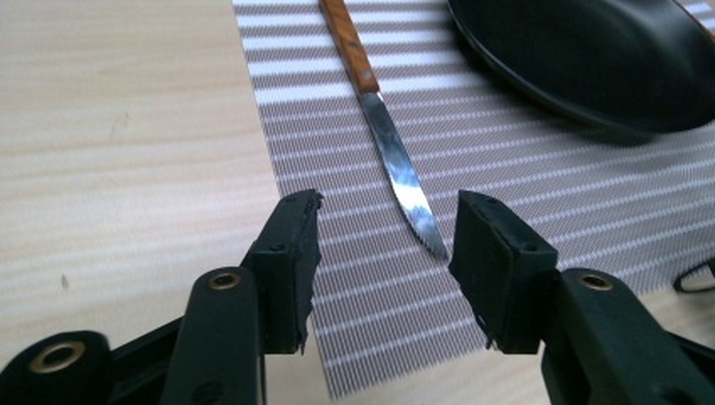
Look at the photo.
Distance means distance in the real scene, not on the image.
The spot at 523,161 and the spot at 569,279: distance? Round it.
Roughly 16 cm.

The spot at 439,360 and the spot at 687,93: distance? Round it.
Roughly 26 cm.

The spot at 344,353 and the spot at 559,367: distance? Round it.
Roughly 10 cm.

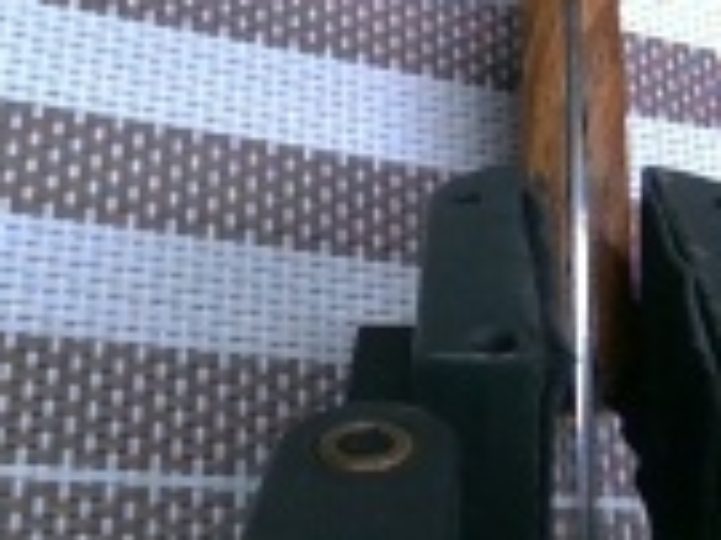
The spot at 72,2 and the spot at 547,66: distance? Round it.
Roughly 5 cm.

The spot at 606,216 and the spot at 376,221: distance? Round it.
Roughly 3 cm.

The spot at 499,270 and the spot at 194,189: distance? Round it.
Roughly 4 cm.

